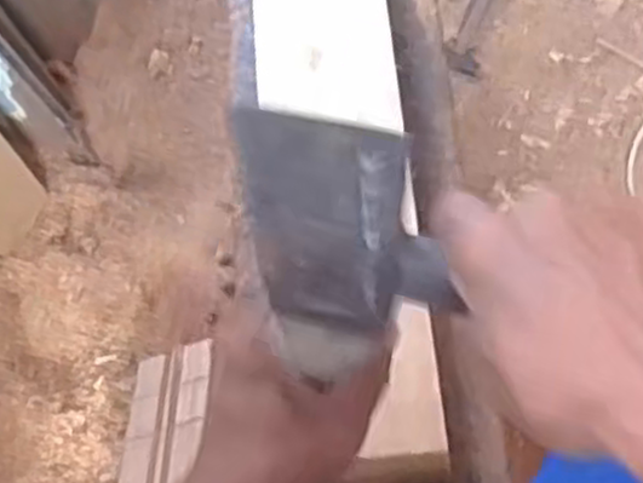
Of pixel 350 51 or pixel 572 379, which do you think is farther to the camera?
pixel 350 51

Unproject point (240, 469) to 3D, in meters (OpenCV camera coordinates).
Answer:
(-0.038, 0.105, 0.444)

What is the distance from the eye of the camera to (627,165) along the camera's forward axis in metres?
1.387

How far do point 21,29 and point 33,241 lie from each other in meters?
0.294

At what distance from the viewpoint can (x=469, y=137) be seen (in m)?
1.417

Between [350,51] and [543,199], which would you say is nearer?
[543,199]

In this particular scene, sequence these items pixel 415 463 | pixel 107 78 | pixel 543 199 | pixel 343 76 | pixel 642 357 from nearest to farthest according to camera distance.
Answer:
pixel 642 357 → pixel 543 199 → pixel 415 463 → pixel 343 76 → pixel 107 78

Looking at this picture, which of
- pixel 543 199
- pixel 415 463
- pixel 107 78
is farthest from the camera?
pixel 107 78

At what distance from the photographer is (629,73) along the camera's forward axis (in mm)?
1420

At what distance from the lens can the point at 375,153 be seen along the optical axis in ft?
1.197

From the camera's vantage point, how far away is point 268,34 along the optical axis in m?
0.713

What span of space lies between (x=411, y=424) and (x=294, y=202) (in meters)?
0.240

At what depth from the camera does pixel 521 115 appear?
1417 millimetres

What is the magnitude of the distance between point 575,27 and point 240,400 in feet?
3.831

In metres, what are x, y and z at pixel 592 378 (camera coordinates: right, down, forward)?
(0.093, 0.046, 0.325)

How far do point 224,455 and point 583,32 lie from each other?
3.867ft

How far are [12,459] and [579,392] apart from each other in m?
0.809

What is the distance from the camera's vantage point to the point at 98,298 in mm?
1124

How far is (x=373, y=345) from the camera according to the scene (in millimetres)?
433

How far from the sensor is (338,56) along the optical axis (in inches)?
27.64

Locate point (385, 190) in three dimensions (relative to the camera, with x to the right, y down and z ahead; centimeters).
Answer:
(2.6, -2.1, 37.7)

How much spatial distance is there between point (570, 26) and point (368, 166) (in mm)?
1190
